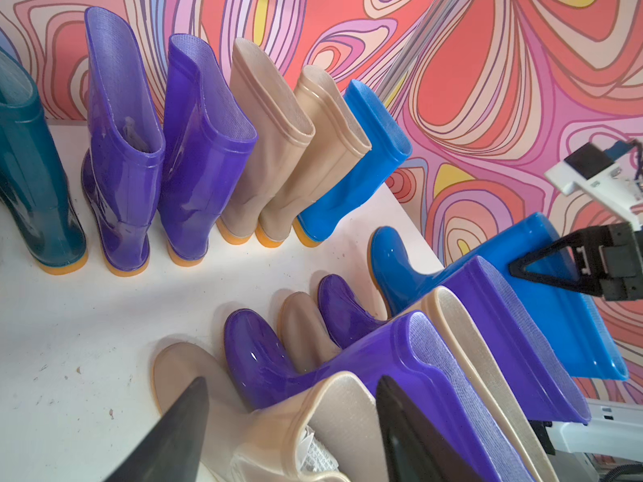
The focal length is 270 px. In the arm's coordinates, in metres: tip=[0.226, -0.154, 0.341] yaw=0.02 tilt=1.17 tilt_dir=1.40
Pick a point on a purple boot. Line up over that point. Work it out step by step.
Purple boot: pixel (211, 134)
Spot straight below the gripper: (178, 443)
Gap right in the image: about -0.053 m (measured in the arm's xy plane; from this camera angle, the point appears right of the landing spot)
Gap up in the image: about 0.201 m
Image right, in the arm's axes = (cos(yaw), sin(yaw)) = (cos(0.02), sin(0.02)) = (1.000, 0.020)
Image up, in the arm's axes = (-sin(yaw), cos(yaw)) = (-0.020, 1.000)
Move = gap right * image right + gap up * image up = -0.053 * (1.000, 0.020) + 0.201 * (-0.020, 1.000) = (-0.057, 0.200) m
Goal = tip + move = (0.226, -0.154) + (-0.057, 0.200) = (0.169, 0.046) m
Length of the move = sqrt((-0.057)^2 + 0.200^2) = 0.208 m
Lined up before the move (within 0.02 m)? 0.208 >= 0.02, so no
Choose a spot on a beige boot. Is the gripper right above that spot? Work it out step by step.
Beige boot: pixel (340, 144)
Spot straight below the gripper: (178, 443)
Gap right in the image: about 0.102 m
Gap up in the image: about 0.295 m
Image right, in the arm's axes = (cos(yaw), sin(yaw)) = (cos(0.02), sin(0.02)) = (1.000, 0.020)
Image up, in the arm's axes = (-sin(yaw), cos(yaw)) = (-0.020, 1.000)
Move = gap right * image right + gap up * image up = 0.102 * (1.000, 0.020) + 0.295 * (-0.020, 1.000) = (0.096, 0.297) m
Goal = tip + move = (0.226, -0.154) + (0.096, 0.297) = (0.322, 0.143) m
Length of the move = sqrt(0.096^2 + 0.297^2) = 0.312 m
Lined up (within 0.02 m)? 0.312 >= 0.02, so no
